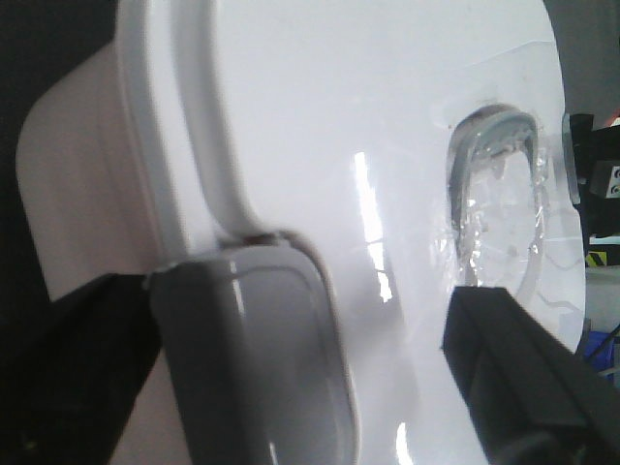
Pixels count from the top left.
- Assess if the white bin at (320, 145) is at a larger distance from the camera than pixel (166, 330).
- Yep
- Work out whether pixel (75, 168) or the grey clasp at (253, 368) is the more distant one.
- Pixel (75, 168)
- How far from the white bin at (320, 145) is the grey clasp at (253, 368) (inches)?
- 2.1in
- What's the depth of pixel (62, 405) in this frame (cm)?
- 7.0cm
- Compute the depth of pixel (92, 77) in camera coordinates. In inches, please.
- 4.3in
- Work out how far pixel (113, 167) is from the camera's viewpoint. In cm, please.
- 11.3cm
